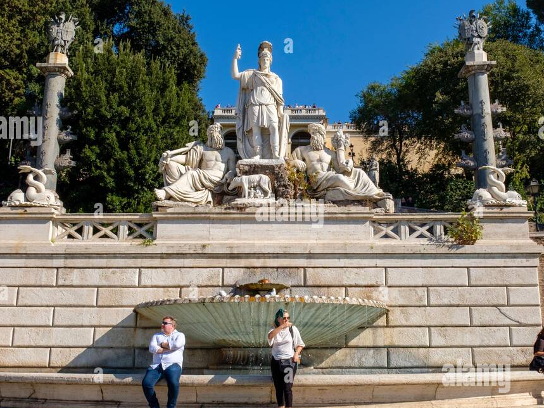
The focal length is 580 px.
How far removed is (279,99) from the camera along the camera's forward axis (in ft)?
51.8

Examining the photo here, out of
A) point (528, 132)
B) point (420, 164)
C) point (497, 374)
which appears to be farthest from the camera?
point (420, 164)

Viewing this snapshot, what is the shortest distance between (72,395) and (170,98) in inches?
874

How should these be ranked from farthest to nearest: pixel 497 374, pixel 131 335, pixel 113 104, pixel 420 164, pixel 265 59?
pixel 420 164
pixel 113 104
pixel 265 59
pixel 131 335
pixel 497 374

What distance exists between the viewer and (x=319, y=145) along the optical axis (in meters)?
15.3

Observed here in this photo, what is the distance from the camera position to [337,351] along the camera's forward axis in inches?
517

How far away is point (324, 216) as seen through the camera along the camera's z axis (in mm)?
14163

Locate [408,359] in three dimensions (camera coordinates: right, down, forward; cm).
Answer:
(313, 356, 1308)

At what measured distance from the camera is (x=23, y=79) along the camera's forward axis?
100 feet

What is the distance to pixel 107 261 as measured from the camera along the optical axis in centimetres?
1396

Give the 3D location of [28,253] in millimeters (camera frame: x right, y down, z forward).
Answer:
(-5854, 1189, 14160)

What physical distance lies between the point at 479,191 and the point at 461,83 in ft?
76.6

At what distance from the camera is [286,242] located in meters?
13.9

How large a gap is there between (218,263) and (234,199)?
1805 mm

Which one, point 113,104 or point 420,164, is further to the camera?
point 420,164

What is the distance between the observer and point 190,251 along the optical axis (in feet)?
45.5

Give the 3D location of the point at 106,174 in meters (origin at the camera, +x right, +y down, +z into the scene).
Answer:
(-7.71, -1.35, 27.54)

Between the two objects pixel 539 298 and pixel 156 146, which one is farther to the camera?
pixel 156 146

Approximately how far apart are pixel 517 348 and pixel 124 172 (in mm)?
20085

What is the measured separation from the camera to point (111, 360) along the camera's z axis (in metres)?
13.3

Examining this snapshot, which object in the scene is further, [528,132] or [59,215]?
[528,132]

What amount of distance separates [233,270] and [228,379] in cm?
465

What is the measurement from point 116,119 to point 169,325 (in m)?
21.1
